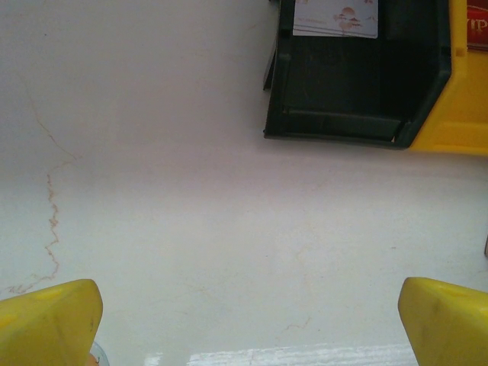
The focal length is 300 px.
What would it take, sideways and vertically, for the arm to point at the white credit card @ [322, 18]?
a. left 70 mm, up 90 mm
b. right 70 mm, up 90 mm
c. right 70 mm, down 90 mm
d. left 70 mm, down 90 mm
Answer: b.
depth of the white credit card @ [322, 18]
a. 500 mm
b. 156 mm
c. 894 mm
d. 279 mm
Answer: d.
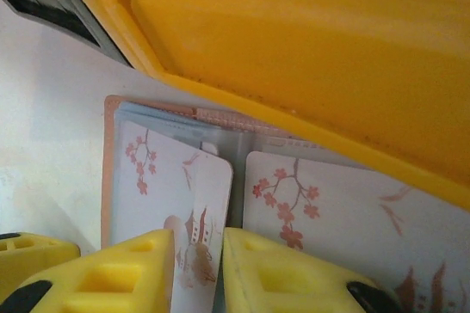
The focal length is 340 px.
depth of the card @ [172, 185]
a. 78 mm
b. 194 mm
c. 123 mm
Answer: c.
